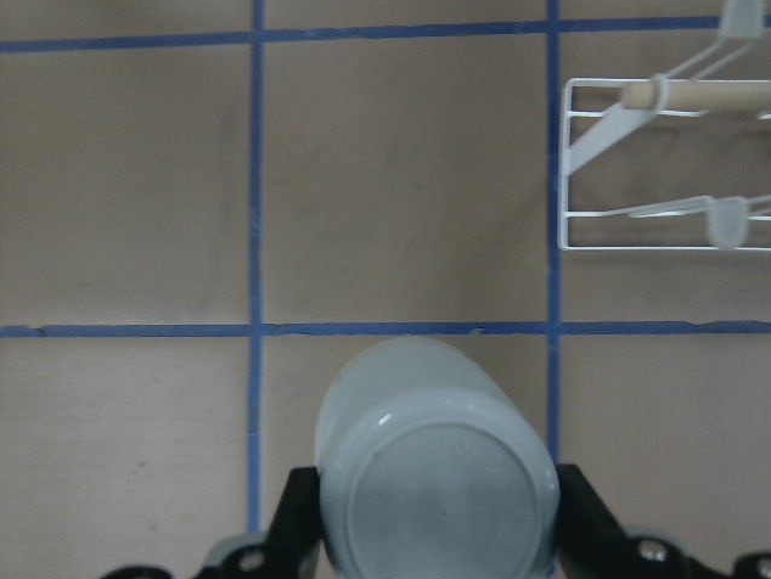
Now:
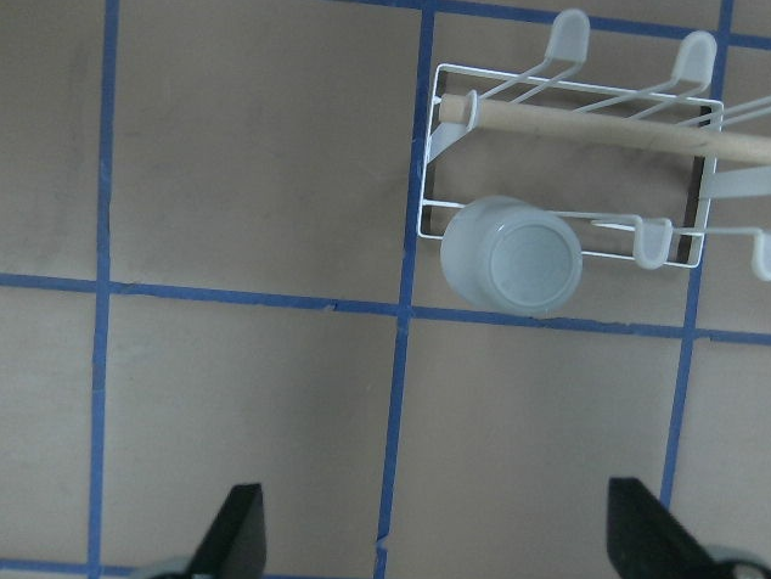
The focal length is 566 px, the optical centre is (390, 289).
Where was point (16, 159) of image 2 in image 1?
[171, 216]
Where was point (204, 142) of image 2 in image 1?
[344, 182]
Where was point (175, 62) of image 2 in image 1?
[313, 110]
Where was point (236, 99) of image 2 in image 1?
[371, 137]
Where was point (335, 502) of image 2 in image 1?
hidden
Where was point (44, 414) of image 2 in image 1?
[204, 461]
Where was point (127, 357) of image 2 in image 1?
[281, 397]
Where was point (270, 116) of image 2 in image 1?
[405, 149]
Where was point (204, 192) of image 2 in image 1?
[347, 229]
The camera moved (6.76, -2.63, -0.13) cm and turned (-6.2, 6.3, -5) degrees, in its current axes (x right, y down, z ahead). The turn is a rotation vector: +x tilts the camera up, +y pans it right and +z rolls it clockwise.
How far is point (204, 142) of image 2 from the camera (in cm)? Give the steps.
Same point in image 1: (344, 182)
Lens distortion: small
With the camera's turn undone = (344, 182) rotated by (6.2, -6.3, 5) degrees = (291, 108)
Shift in x = 291 − 204 = 87 px
Pixels from centre = 291 − 390 = -99 px
Depth = (focal length × move right − pixels from centre × move ahead) ÷ shift = (566 × 6.76 − (-99) × (-0.13)) ÷ 87 = (3826.16 − 12.87) ÷ 87 = 3813.29 ÷ 87 = 43.8 cm
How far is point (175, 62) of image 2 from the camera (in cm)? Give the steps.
Same point in image 1: (313, 110)
Lens distortion: small
With the camera's turn undone = (313, 110) rotated by (6.2, -6.3, 5) degrees = (264, 26)
Shift in x = 264 − 175 = 89 px
Pixels from centre = 264 − 390 = -126 px
Depth = (focal length × move right − pixels from centre × move ahead) ÷ shift = (566 × 6.76 − (-126) × (-0.13)) ÷ 89 = (3826.16 − 16.38) ÷ 89 = 3809.78 ÷ 89 = 42.8 cm
